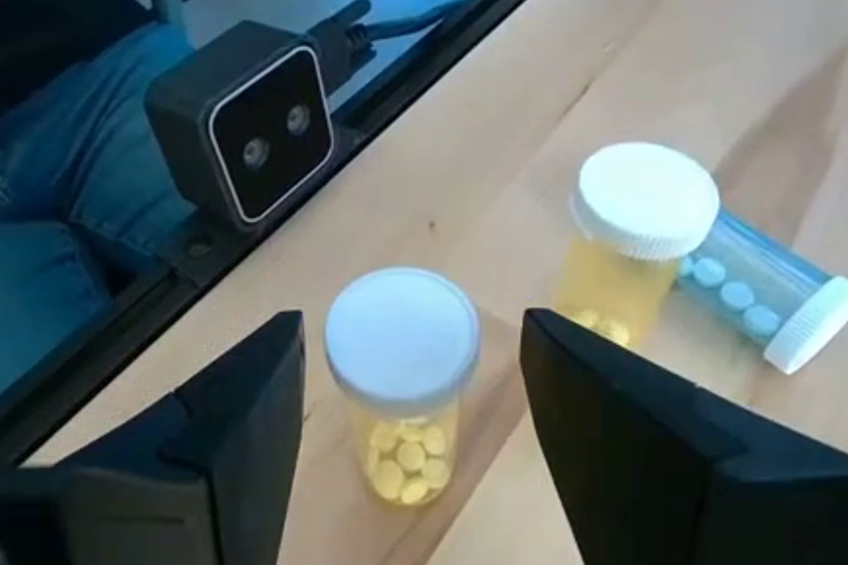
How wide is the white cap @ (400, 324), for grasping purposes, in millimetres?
around 26 mm
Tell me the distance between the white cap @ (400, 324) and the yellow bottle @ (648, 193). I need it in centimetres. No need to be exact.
around 6 cm
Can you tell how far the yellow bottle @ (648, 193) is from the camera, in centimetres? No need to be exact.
around 12 cm
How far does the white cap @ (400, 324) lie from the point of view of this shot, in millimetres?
around 109 mm
